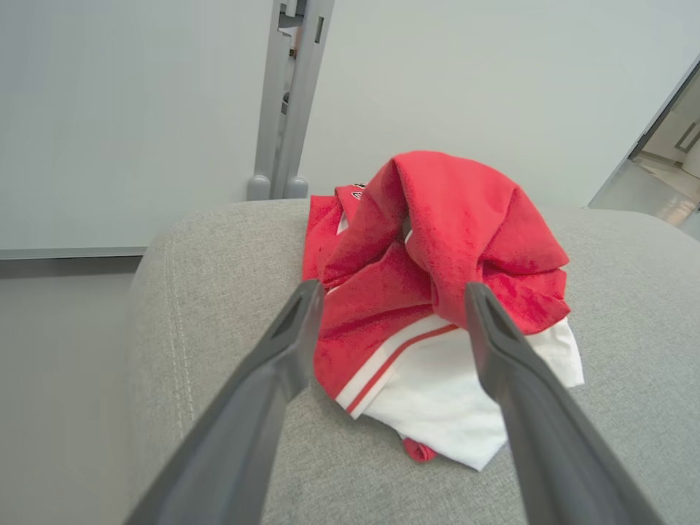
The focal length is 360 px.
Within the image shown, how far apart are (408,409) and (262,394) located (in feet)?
0.54

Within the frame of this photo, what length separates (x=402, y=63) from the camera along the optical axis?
61.0 centimetres

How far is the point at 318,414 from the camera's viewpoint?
22.1cm

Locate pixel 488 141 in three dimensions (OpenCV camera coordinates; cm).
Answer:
(31.9, -27.8, 79.4)

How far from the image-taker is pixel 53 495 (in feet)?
1.40

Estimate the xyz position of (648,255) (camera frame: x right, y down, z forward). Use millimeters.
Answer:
(492, -11, 542)

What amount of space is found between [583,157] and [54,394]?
1.25m

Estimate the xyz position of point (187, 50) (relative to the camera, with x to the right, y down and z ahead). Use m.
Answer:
(-0.222, -0.291, 0.501)

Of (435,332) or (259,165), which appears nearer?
(435,332)

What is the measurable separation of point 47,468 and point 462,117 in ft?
2.84

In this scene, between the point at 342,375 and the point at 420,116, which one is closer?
the point at 342,375

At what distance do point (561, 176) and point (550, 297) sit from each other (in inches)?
38.09

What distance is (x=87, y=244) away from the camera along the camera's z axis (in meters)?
0.64

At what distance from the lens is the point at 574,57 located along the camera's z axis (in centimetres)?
71.4

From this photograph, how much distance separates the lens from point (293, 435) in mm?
212

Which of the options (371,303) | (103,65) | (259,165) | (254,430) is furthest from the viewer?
(259,165)

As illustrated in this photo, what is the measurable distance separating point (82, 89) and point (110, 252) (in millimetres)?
312

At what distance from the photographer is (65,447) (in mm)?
469

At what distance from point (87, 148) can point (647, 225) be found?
999 mm

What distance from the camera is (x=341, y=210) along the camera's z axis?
1.044 feet

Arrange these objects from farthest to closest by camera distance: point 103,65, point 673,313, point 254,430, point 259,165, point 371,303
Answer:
point 259,165, point 103,65, point 673,313, point 371,303, point 254,430

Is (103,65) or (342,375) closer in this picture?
(342,375)

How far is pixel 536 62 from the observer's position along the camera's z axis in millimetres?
691
